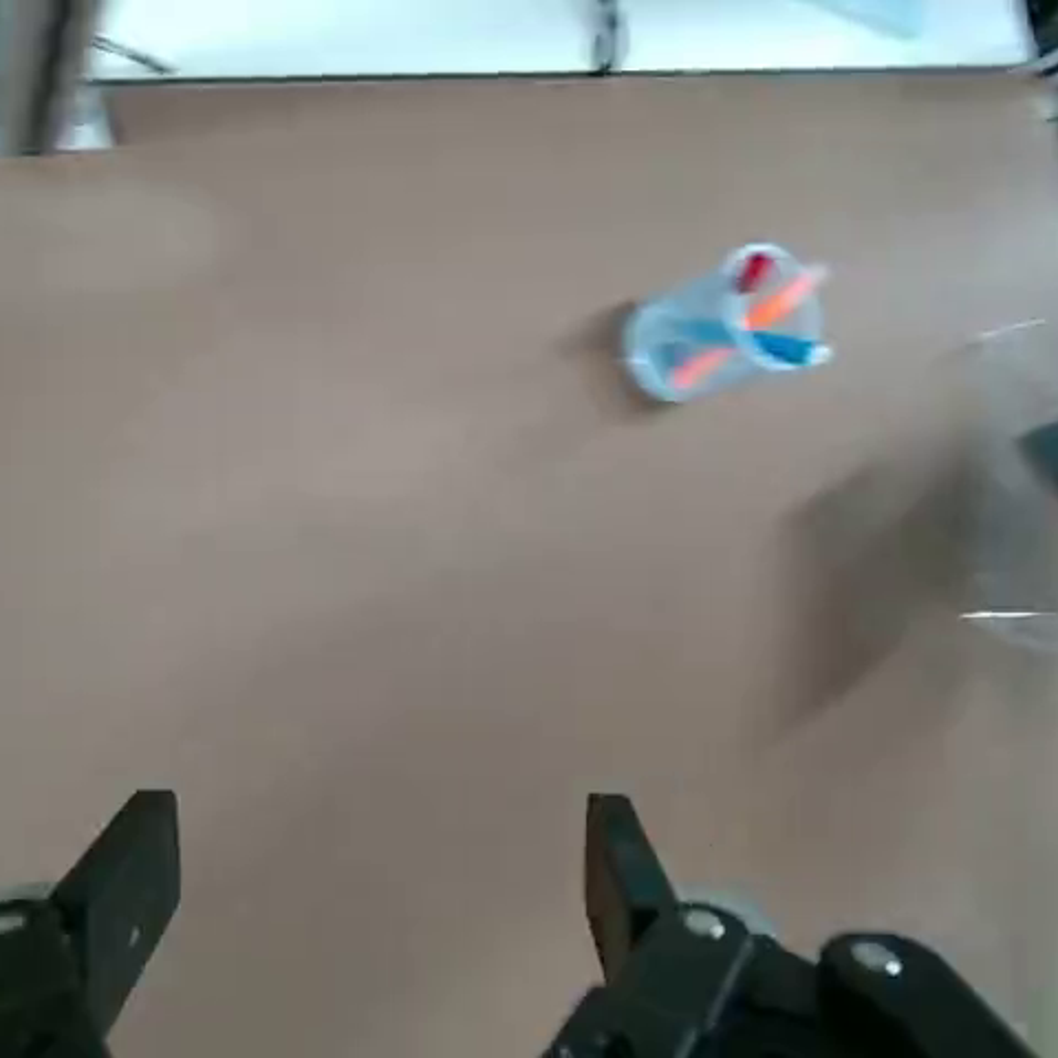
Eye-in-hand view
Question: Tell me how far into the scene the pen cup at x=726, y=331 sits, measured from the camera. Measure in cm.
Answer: 60.1

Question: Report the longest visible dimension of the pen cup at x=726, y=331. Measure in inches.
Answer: 5.7

